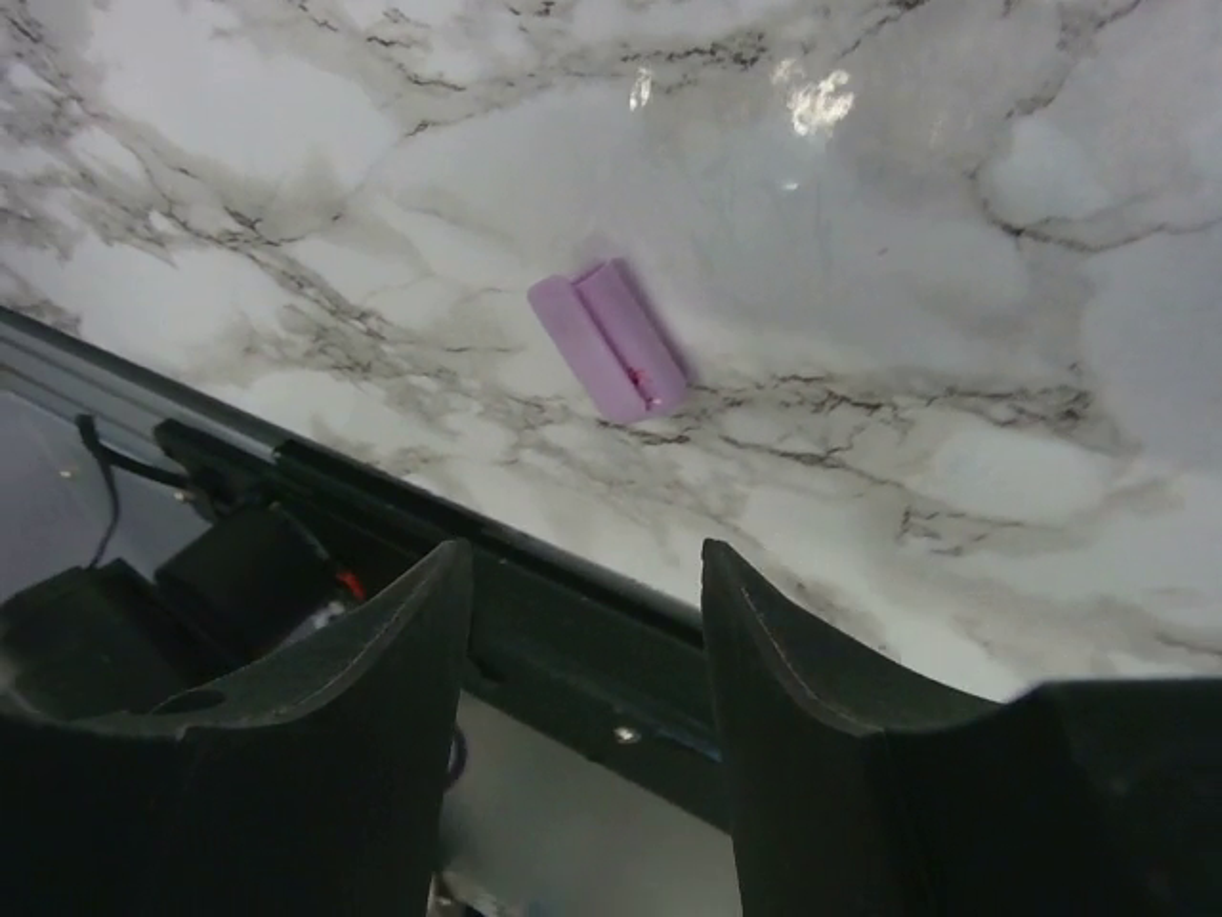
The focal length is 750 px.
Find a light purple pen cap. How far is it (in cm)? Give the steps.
Position in the image: (596, 319)
Edges: (575, 281), (649, 415)
Apparent size = sqrt((649 - 575)^2 + (415 - 281)^2) = 153 px
True size: about 3.7 cm
Distance from the camera = focal length * true size / apparent size = 750 * 3.7 / 153 = 18.1 cm
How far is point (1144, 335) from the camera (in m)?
0.136
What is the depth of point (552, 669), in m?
0.332
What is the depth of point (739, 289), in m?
0.173
